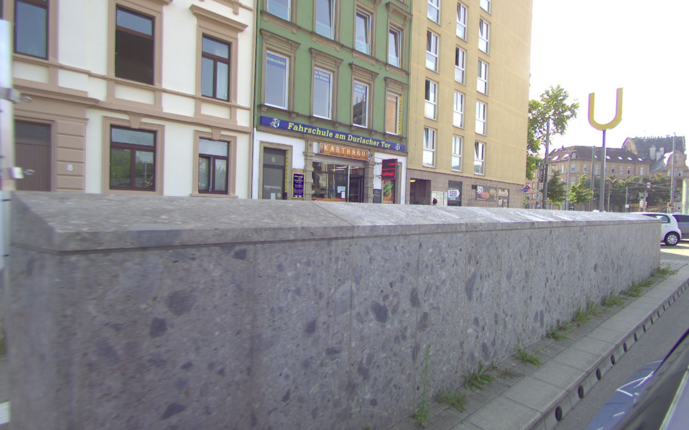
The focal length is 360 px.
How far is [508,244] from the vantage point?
128 inches

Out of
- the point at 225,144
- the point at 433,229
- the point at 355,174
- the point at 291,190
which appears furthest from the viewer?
the point at 355,174

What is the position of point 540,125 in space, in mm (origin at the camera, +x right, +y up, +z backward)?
(23412, 10375, -43494)

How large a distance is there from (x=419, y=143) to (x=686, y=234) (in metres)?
14.3

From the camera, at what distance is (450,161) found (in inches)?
879

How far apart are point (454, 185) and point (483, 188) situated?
375 centimetres

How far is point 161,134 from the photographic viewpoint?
11.5 meters

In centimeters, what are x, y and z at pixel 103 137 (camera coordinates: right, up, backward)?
(-711, 221, -1053)

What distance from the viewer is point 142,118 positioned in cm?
1116

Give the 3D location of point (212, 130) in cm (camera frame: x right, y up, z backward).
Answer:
(-465, 287, -1260)

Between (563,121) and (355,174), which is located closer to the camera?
(355,174)

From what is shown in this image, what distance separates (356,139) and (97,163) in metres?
10.4

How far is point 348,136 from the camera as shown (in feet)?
54.7

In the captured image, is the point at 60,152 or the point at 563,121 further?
the point at 563,121

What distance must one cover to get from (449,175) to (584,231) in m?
18.4

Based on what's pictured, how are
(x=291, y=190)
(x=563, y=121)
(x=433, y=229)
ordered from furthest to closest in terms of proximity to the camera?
(x=563, y=121)
(x=291, y=190)
(x=433, y=229)

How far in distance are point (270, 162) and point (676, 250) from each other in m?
15.4

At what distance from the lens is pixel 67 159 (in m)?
9.81

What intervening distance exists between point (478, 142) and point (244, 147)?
17521 millimetres

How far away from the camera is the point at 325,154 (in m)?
16.2

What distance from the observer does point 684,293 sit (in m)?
6.67

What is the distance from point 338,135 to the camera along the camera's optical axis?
16.3 meters
